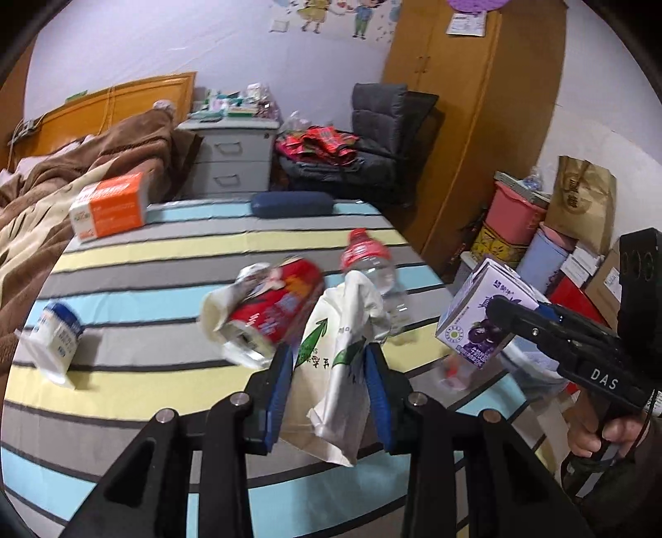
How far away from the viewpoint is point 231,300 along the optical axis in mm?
177

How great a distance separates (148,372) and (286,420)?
0.15 m

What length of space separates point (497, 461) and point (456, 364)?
0.594 feet

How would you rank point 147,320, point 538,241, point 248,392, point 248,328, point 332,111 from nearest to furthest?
point 248,392 → point 248,328 → point 147,320 → point 538,241 → point 332,111

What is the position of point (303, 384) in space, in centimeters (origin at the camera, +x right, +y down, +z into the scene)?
(-1.0, 4.3, 10.4)

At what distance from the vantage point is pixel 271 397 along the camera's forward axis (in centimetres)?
7.9

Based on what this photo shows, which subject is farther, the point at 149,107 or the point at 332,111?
the point at 332,111

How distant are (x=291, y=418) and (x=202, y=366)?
0.421 feet

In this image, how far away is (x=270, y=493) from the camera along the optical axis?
0.12m

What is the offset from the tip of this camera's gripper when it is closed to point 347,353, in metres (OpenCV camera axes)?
(0.008, -0.008, -0.034)

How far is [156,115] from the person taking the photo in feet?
2.09

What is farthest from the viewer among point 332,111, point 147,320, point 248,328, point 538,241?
point 332,111

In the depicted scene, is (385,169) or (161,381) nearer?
(161,381)

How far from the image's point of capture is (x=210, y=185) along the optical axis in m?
0.89

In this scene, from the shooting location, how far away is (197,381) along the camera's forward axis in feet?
0.58

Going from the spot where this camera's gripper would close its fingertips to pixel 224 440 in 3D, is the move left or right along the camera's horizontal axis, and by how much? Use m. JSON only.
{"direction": "left", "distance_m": 0.028}

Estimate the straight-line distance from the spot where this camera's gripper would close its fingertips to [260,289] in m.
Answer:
0.08

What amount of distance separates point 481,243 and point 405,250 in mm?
810

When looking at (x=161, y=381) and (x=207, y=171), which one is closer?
(x=161, y=381)

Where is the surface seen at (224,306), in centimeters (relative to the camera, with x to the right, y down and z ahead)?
(-7.3, 1.5, 17.1)

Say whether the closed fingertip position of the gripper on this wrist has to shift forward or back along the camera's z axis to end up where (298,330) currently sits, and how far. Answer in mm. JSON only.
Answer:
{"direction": "forward", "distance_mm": 59}

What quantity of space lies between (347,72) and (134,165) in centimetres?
121.4

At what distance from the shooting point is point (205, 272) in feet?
0.89

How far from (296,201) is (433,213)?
28.81 inches

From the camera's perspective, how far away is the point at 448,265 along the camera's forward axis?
1.12 metres

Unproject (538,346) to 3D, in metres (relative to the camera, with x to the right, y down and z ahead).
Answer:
(0.127, 0.037, 0.111)

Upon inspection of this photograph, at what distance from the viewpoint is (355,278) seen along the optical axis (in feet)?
0.41
